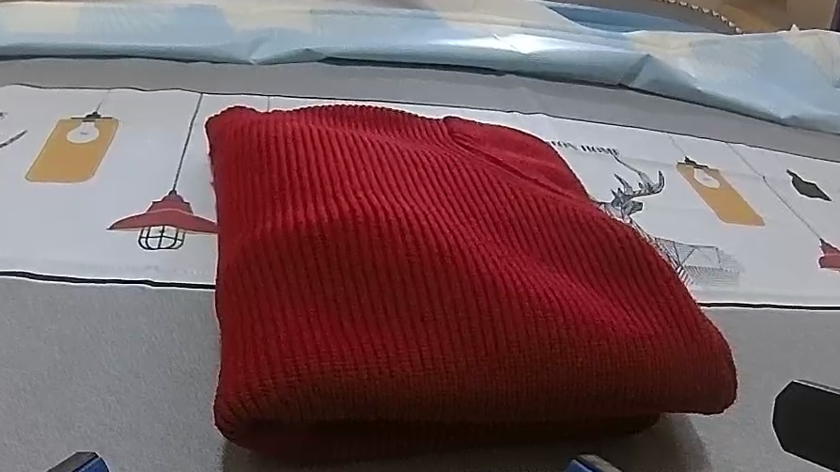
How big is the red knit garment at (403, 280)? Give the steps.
True size ≈ 24.3 cm
Opposite edges: (216, 285), (676, 273)
Size in the image = √((676 - 216)² + (285 - 273)²) = 460 px
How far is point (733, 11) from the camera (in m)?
1.41
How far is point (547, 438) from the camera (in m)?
0.36
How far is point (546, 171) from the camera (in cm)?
45.2
